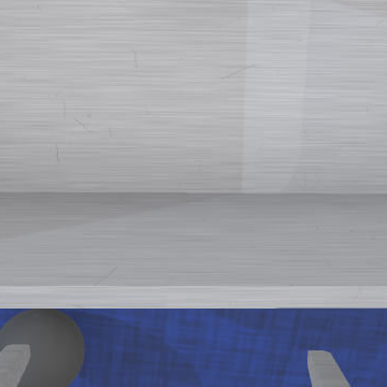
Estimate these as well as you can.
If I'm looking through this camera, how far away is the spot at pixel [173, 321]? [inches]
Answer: 9.5 inches
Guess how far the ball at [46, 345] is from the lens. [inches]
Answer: 8.2 inches
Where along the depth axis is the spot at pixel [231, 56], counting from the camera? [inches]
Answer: 7.7 inches
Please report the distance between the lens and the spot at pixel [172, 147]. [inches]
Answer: 8.2 inches
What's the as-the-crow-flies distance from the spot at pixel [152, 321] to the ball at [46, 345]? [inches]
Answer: 2.1 inches
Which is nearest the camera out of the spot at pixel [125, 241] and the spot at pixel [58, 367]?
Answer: the spot at pixel [125, 241]
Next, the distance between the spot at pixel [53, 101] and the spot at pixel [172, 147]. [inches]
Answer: 2.0 inches
